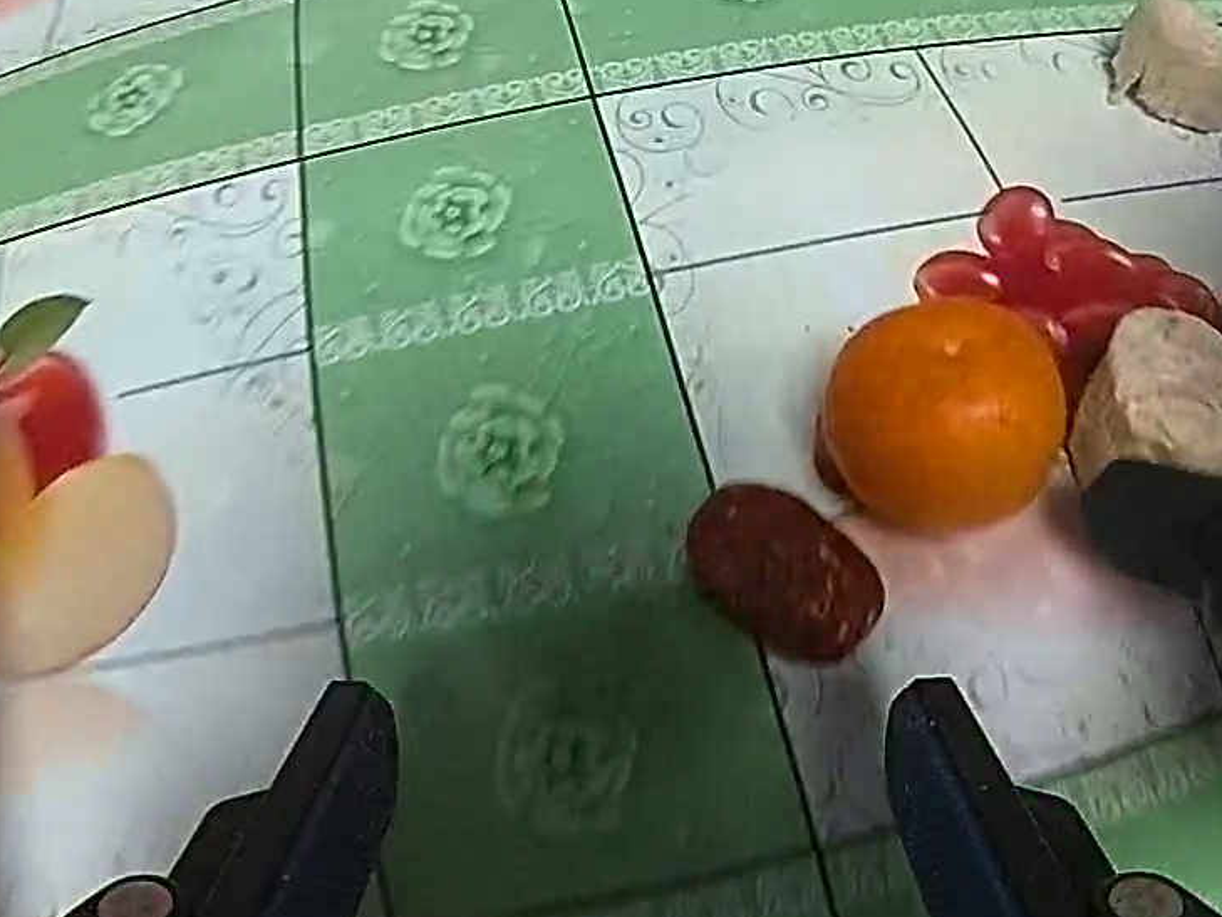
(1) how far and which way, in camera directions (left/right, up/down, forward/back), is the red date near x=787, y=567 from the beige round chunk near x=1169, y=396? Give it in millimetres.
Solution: Left by 58 millimeters / down by 23 millimeters / back by 4 millimeters
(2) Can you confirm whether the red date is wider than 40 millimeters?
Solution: No
